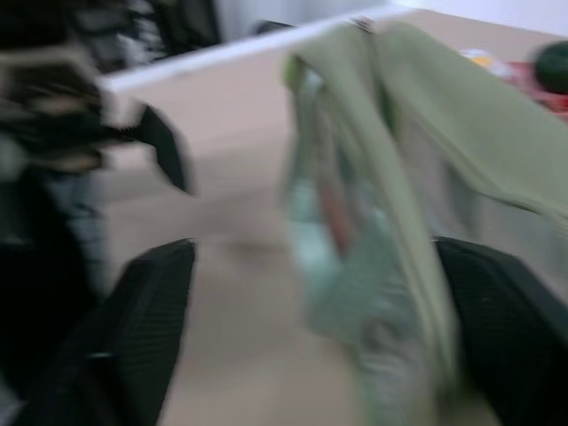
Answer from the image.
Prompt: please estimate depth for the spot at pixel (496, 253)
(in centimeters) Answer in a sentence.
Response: Measured from the camera, the spot at pixel (496, 253) is 7.5 centimeters away.

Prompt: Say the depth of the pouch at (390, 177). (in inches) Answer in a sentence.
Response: The pouch at (390, 177) lies at roughly 3.7 inches from the camera.

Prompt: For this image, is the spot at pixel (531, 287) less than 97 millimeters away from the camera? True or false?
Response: True.

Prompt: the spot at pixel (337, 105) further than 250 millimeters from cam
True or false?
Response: False.

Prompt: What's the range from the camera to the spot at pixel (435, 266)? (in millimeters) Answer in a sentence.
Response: Looking through the camera, the spot at pixel (435, 266) is about 80 millimeters away.

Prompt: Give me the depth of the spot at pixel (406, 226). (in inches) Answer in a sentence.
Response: The spot at pixel (406, 226) has a depth from the camera of 3.3 inches.

